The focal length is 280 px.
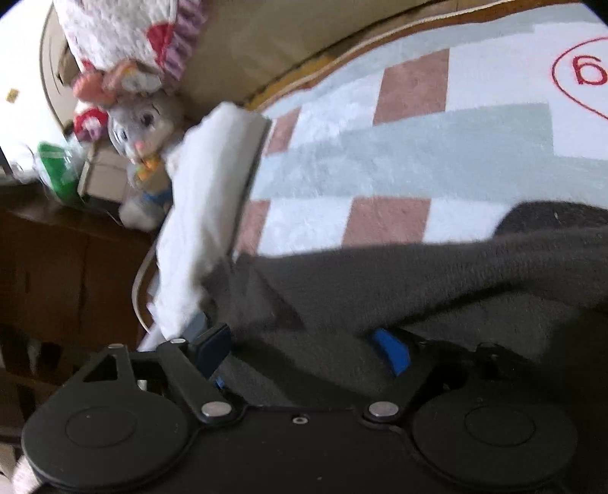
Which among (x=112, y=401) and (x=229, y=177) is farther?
(x=229, y=177)

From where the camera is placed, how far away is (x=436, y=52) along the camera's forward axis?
0.519 ft

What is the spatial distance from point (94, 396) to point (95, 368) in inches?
0.89

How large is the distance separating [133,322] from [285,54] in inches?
28.10

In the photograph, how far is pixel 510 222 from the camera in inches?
4.25

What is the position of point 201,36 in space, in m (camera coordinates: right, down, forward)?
(-0.154, -0.354, 0.307)

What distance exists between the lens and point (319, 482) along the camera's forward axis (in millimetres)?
39

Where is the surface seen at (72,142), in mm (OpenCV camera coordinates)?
(-738, -403, 623)

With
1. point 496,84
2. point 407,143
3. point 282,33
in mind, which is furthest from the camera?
point 282,33

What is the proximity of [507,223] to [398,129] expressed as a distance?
4.46 inches

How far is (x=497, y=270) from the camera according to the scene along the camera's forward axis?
0.299ft

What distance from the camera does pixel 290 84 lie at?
36.9 centimetres

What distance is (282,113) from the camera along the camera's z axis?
14.26 inches

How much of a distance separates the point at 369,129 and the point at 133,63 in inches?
20.72

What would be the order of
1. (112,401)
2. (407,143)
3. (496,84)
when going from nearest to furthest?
(112,401), (496,84), (407,143)

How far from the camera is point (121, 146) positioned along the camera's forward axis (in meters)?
0.57

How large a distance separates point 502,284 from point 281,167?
287 millimetres

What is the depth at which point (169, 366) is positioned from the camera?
77 millimetres

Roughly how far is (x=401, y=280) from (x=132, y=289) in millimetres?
720

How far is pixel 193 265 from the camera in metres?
0.37

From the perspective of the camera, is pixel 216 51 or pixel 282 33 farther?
pixel 216 51

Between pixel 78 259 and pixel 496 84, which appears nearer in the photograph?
pixel 496 84

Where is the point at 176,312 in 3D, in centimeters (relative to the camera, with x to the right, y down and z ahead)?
(-18.1, 6.4, 37.8)
